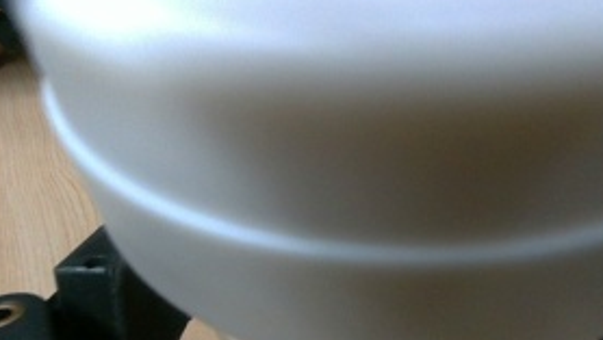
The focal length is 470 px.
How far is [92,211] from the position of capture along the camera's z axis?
0.611 feet

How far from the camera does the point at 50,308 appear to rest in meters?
0.07

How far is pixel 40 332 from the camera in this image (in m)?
0.06

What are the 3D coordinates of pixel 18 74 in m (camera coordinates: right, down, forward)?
(-0.155, -0.052, 0.270)

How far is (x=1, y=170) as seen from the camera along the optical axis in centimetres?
21.1

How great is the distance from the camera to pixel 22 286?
0.16 meters

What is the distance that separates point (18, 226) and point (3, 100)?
3.93 inches

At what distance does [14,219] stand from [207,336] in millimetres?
103

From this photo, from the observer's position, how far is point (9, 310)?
67 millimetres

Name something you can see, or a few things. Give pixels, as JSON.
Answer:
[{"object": "white lid", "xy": [393, 141]}]

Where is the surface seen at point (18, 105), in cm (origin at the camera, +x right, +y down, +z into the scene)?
(-14.3, -3.3, 24.8)

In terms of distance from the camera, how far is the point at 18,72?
0.891ft

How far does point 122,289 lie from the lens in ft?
0.23
